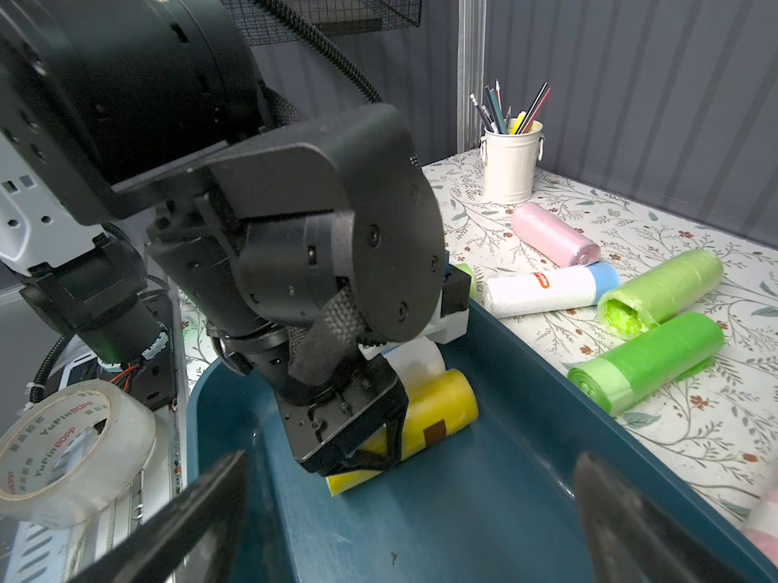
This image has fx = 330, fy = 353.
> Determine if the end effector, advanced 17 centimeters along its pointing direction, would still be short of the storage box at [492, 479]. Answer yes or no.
No.
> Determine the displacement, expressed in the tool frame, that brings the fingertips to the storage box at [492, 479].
Right 6.0 centimeters; down 15.4 centimeters; forward 10.5 centimeters.
